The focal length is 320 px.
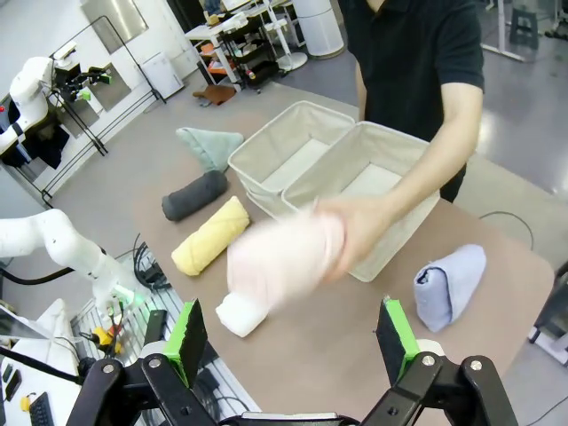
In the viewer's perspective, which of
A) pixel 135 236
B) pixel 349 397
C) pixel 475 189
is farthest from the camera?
pixel 135 236

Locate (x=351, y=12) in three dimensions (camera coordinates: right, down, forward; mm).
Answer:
(152, -470, 610)

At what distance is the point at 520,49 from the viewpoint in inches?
88.12

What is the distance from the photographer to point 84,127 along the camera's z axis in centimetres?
359.1

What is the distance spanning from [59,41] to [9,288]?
10.277ft

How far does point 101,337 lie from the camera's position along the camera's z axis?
867 mm

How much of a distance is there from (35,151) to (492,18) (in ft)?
19.12

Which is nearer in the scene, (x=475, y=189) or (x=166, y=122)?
(x=475, y=189)

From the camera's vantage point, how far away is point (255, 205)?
0.87 meters

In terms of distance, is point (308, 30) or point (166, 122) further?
point (166, 122)

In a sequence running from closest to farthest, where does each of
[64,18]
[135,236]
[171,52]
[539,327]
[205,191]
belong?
[205,191]
[539,327]
[135,236]
[64,18]
[171,52]

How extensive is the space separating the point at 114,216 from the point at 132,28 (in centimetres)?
255.4

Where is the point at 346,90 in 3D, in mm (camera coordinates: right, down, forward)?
(542, -1138, 2620)

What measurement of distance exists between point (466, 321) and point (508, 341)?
0.316 feet

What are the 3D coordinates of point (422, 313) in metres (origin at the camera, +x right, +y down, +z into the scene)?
(0.237, 0.157, 0.503)

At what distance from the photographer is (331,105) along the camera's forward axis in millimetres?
2550

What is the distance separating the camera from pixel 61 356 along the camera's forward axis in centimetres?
87.8

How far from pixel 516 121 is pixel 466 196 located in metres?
0.86

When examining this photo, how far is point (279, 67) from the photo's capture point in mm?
3092

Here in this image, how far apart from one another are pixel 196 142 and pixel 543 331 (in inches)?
63.35

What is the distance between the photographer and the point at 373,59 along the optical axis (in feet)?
2.17

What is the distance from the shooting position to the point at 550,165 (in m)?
1.52

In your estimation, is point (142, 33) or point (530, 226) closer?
point (530, 226)
